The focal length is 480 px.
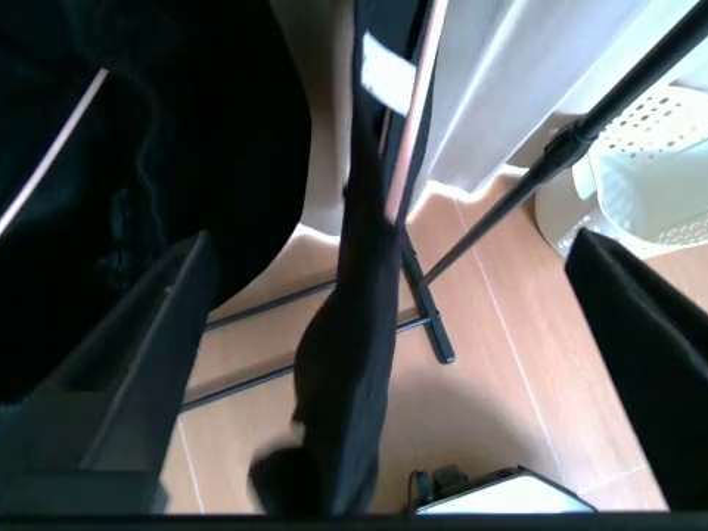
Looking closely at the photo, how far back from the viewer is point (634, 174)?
1347mm

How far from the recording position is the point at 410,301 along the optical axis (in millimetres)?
1274

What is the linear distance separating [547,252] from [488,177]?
0.289 metres

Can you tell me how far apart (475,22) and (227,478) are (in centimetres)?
108.2

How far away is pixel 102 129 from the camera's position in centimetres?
25.3

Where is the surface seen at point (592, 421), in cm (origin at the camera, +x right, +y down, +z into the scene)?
(61.6, 40.3, 122.1)

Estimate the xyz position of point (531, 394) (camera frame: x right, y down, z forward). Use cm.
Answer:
(46.2, 33.5, 123.3)

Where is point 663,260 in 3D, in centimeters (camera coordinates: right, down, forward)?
(88.1, -1.5, 134.2)

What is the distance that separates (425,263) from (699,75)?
2.539 ft

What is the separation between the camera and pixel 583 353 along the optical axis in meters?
1.269

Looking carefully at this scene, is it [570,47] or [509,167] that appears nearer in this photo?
[570,47]

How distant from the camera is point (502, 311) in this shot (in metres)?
1.290

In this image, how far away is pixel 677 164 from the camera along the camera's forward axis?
124.3cm

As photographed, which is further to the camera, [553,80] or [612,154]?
[612,154]

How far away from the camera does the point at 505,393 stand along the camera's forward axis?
4.039ft

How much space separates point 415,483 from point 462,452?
0.245 m

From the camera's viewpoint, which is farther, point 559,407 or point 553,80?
point 559,407

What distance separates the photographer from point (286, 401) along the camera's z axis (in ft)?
3.910

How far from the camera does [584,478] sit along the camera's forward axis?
117.8 centimetres

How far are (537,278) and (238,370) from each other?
0.841m

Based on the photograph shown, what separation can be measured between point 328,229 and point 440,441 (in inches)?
23.86
